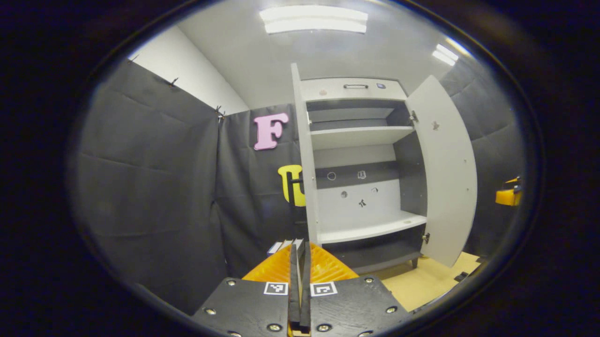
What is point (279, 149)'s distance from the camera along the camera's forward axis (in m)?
1.056

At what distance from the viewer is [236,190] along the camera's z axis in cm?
98.6

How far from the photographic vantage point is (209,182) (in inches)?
37.02

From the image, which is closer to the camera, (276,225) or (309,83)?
(309,83)

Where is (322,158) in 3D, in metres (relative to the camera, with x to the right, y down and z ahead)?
(0.121, -0.069, 0.766)

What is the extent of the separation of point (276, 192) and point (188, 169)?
0.718 m

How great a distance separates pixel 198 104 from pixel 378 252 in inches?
75.68

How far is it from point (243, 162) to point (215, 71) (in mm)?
1974

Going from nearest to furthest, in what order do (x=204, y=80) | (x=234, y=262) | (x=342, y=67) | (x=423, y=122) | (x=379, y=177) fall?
(x=423, y=122)
(x=379, y=177)
(x=234, y=262)
(x=204, y=80)
(x=342, y=67)

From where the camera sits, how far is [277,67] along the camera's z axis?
66.55 inches

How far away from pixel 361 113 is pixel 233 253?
1437mm

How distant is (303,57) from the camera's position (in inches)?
59.98

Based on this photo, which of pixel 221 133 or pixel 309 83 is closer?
pixel 309 83

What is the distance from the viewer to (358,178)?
2.439ft

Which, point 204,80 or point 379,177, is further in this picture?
point 204,80

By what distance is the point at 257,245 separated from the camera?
3.208 feet

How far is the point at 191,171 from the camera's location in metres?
0.915

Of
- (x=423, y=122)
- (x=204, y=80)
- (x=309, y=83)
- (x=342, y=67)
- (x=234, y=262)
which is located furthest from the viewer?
(x=342, y=67)

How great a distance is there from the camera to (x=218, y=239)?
87.8 centimetres

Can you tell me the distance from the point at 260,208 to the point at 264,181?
0.723ft

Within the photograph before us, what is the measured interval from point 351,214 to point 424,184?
421mm

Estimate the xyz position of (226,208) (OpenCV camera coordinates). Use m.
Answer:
(-0.532, 0.311, 0.975)

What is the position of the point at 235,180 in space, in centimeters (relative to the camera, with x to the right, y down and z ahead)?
(-45.2, 7.9, 99.1)
